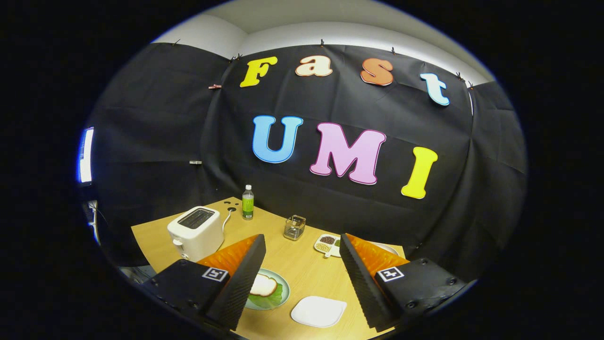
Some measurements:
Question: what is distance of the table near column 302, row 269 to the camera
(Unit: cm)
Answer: 47.5

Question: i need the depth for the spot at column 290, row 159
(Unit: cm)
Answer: 86.6

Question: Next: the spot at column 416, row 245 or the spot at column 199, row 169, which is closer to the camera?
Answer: spot at column 416, row 245

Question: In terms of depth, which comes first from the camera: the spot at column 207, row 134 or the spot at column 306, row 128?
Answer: spot at column 306, row 128

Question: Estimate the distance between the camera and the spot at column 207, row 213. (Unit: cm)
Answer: 47.7

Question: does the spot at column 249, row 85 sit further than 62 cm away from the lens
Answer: Yes.

